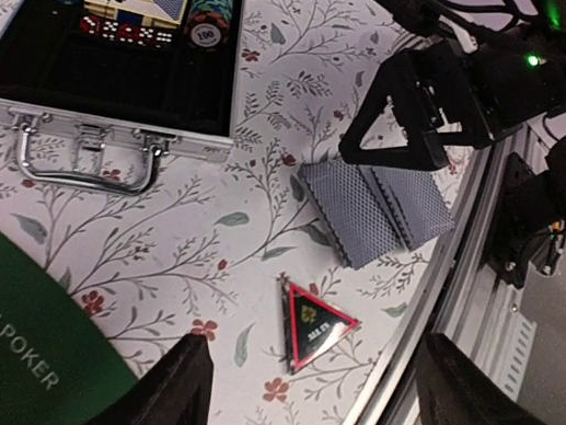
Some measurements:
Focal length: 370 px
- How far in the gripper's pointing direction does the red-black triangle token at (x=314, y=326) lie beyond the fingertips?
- Looks like 107mm.
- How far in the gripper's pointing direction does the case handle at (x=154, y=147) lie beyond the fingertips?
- Looks like 155mm.
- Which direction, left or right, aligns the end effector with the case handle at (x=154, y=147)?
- It's left for the case handle at (x=154, y=147).
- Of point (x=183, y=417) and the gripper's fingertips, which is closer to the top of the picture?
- The gripper's fingertips are closer to the top edge than point (x=183, y=417).
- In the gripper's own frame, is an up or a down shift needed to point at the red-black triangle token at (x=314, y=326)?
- Move down.
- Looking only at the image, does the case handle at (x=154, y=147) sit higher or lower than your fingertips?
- The case handle at (x=154, y=147) is higher in the image.
